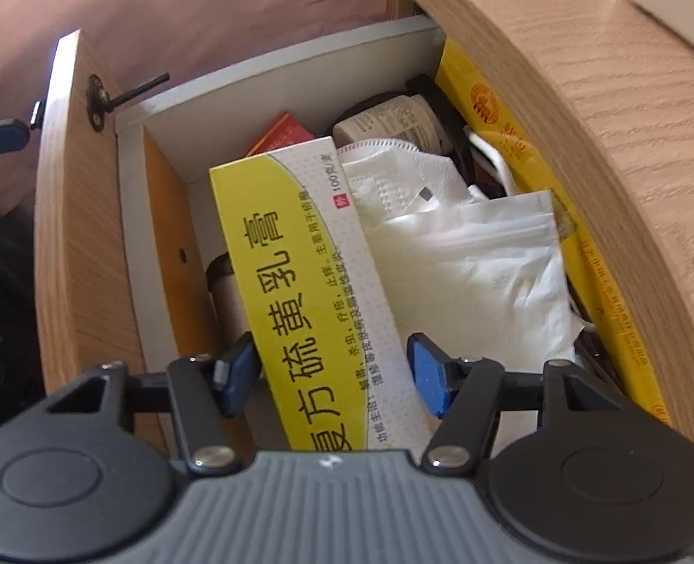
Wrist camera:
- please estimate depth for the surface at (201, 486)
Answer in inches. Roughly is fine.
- About 2in.
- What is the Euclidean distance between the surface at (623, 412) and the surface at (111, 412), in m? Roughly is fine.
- About 0.10m.
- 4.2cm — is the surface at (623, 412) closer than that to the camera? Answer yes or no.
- No.
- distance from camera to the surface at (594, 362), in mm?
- About 175mm.
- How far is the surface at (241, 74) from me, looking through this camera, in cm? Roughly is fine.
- About 19cm.
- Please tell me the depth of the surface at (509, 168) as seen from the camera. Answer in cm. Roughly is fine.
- About 19cm.
